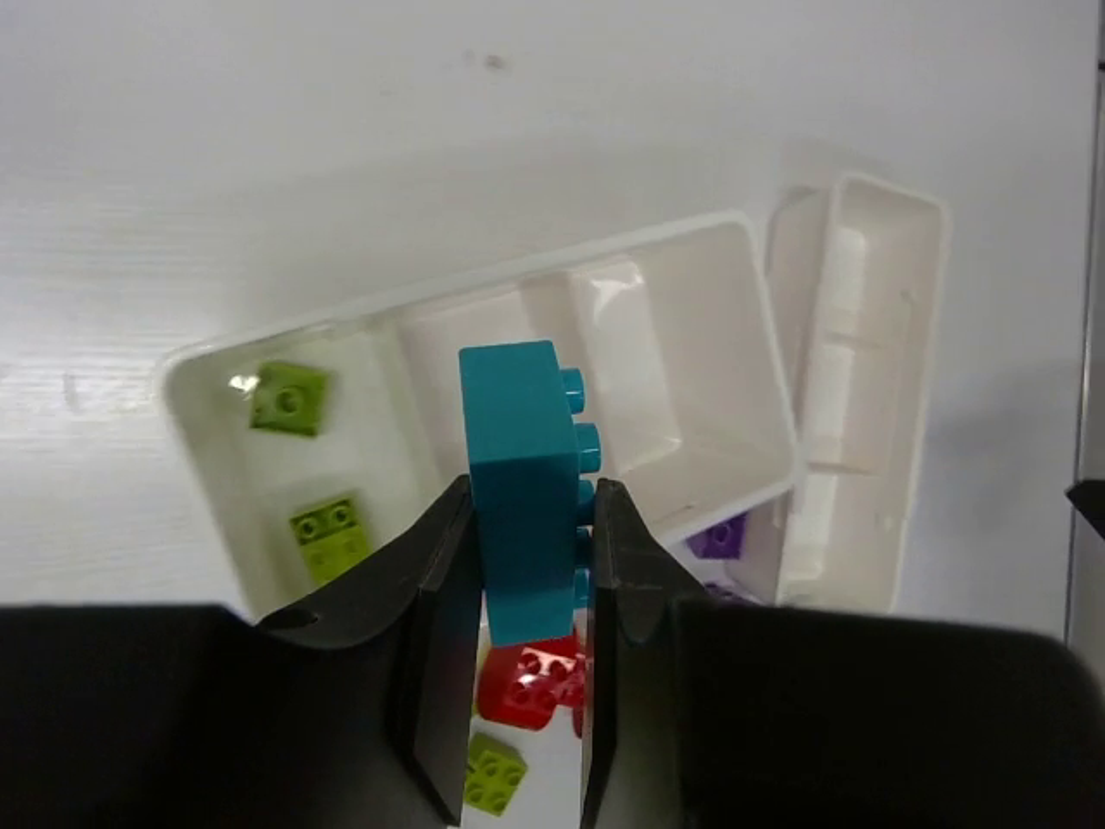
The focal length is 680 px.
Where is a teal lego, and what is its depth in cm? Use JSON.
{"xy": [530, 453], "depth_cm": 11.9}
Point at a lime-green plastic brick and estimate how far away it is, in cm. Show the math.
Position in the image: (289, 392)
Edges: (283, 431), (294, 364)
Size in the image = √((294 - 283)² + (431 - 364)²) = 68 px
Actual size ≈ 3.2 cm
Distance from the camera = focal length × actual size / size in the image = 680 × 3.2 / 68 = 32.0 cm
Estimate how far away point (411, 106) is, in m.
0.35
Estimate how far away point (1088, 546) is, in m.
0.60
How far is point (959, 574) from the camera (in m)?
0.54
